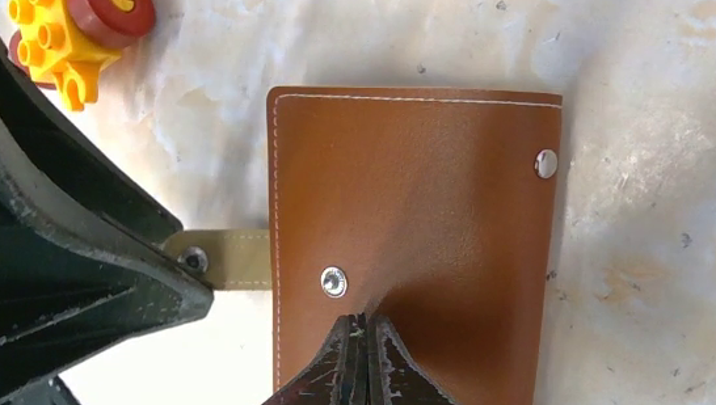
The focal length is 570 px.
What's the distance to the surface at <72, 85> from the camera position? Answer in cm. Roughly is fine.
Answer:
about 22 cm
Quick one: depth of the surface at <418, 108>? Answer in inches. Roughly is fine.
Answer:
about 5 in
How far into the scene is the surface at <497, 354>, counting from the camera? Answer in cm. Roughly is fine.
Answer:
about 14 cm
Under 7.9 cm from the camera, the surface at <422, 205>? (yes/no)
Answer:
no
